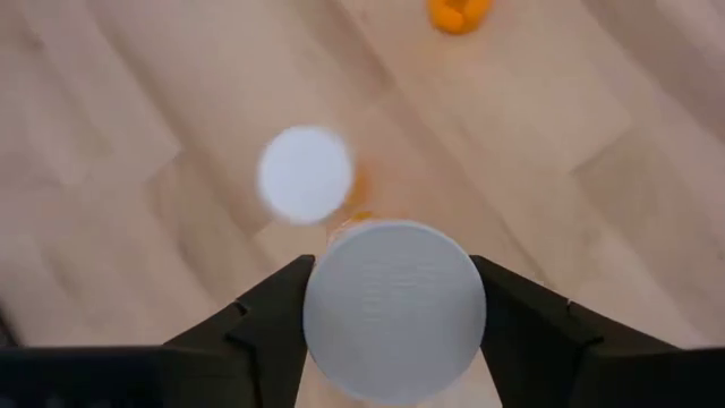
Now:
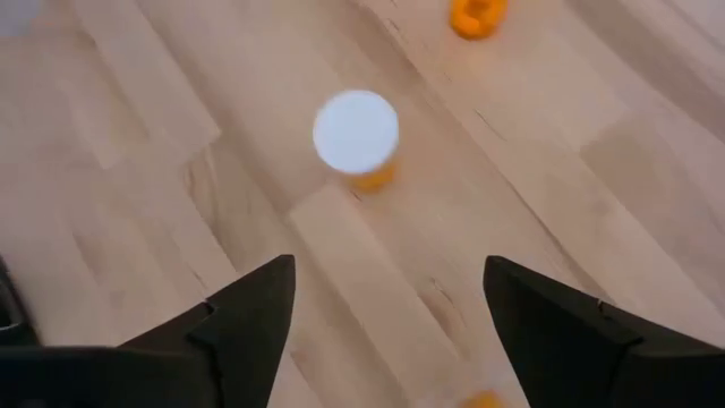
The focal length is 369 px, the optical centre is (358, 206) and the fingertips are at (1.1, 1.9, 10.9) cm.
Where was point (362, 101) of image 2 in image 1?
[312, 140]
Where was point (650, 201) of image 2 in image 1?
[647, 229]
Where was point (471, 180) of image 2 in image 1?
[449, 202]
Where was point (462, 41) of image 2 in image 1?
[442, 36]
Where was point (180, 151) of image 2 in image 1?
[142, 168]
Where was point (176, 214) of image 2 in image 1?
[142, 234]
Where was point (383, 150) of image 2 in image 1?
[336, 197]
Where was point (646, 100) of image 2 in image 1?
[652, 107]
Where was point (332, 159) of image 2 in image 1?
[281, 208]
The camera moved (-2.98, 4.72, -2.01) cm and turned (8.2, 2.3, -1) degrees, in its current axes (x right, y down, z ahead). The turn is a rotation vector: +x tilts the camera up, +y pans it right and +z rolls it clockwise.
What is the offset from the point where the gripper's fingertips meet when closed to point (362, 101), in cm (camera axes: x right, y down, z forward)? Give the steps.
Match in image 1: (312, 140)
Lens distortion: small
With the camera's turn undone = (312, 140) rotated by (-8.2, -2.3, 1) degrees = (298, 192)
Shift in y = 192 − 101 = 91 px
Pixels from centre = 192 − 206 = -14 px
Depth = (focal length × move down − pixels from centre × move ahead) / shift = (369 × 4.72 − (-14) × (-2.01)) / 91 = (1741.68 − 28.14) / 91 = 1713.54 / 91 = 18.8 cm
Right of the camera = (x − centre x) × depth / focal length = (362 − 358) × 18.8 / 369 = 0.2 cm
Down from the camera = (y − centre y) × depth / focal length = (101 − 206) × 18.8 / 369 = -5.3 cm
From the fingertips = (right, down, depth) − fingertips = (0.2, -5.3, 18.8) − (1.1, 1.9, 10.9) = (-0.9, -7.2, 7.9) cm
Between the fingers? no
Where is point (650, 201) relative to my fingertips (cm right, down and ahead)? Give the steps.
Match in image 1: (647, 229)
Lens distortion: small
With the camera's turn undone = (647, 229) rotated by (-8.2, -2.3, 1) degrees = (628, 286)
Shift in y = 286 − 201 = 85 px
Pixels from centre = 286 − 206 = 80 px
Depth = (focal length × move down − pixels from centre × move ahead) / shift = (369 × 4.72 − 80 × (-2.01)) / 85 = (1741.68 − (-160.8)) / 85 = 1902.48 / 85 = 22.4 cm
Right of the camera ≈ 18.0 cm
Down from the camera ≈ -0.3 cm
From the fingertips = (right, down, depth) − fingertips = (18.0, -0.3, 22.4) − (1.1, 1.9, 10.9) = (16.9, -2.2, 11.5) cm
Between the fingers? no
